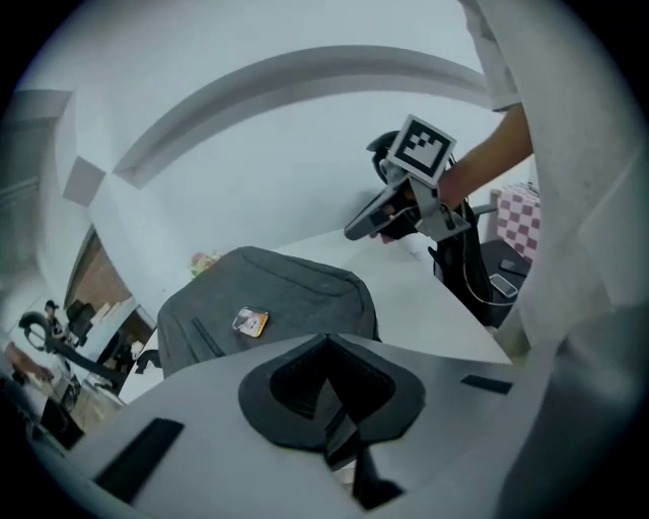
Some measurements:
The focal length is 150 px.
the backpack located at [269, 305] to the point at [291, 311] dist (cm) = 4.8
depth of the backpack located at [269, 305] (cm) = 25.3
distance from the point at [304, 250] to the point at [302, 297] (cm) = 27.4
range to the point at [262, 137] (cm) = 53.6
